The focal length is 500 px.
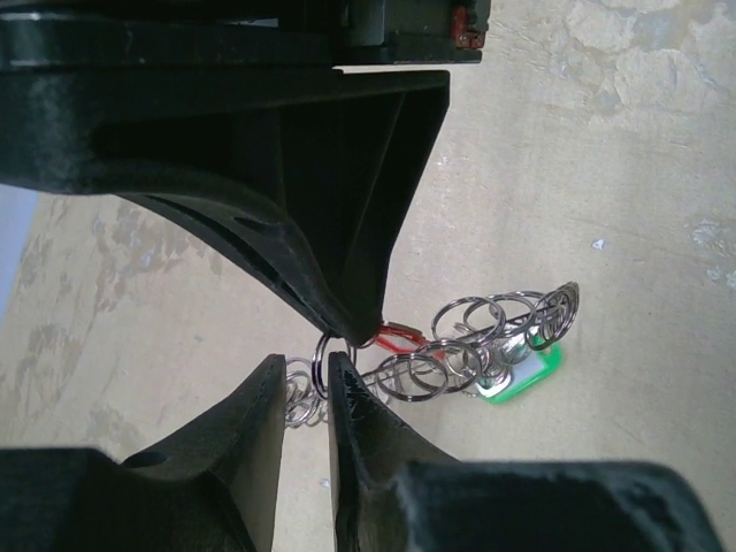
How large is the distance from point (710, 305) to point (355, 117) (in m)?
0.211

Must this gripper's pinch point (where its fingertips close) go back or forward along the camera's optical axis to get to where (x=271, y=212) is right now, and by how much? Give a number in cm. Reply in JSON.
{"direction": "back", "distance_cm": 6.6}

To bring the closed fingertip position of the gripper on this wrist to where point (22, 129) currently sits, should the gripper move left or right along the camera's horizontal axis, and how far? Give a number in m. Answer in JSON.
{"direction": "left", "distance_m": 0.017}

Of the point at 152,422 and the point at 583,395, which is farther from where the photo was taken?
the point at 152,422

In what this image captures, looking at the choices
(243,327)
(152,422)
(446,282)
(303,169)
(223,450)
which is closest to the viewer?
(223,450)

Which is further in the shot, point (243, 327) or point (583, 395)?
point (243, 327)

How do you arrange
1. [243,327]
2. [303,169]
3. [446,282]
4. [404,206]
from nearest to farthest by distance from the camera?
[303,169], [404,206], [446,282], [243,327]

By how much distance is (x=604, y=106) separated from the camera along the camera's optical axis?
0.280 metres

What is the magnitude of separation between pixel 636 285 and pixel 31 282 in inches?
22.81

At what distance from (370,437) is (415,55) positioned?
0.219ft

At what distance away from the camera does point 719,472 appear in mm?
222

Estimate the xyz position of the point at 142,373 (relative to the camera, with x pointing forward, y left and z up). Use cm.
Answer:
(40.6, 19.3, -8.3)

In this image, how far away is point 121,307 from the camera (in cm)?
44.0

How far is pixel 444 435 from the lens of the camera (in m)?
0.279

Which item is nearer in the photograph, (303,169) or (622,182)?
(303,169)

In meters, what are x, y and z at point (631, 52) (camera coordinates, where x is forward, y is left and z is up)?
(0.280, -0.144, 0.122)

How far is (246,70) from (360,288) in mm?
80

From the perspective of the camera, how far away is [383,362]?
0.300 metres

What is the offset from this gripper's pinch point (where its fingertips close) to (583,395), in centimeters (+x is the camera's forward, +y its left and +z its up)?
(10.6, -12.5, -3.3)

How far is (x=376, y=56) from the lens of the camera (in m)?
0.083

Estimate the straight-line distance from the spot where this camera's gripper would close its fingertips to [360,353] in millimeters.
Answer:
170

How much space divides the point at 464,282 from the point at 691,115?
0.462 feet

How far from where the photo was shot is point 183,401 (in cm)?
37.7

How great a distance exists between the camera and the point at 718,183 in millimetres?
247

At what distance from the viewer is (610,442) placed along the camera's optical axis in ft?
0.796

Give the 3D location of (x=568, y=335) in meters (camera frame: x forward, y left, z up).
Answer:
(0.262, -0.103, -0.031)

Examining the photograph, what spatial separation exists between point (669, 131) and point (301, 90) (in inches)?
9.96
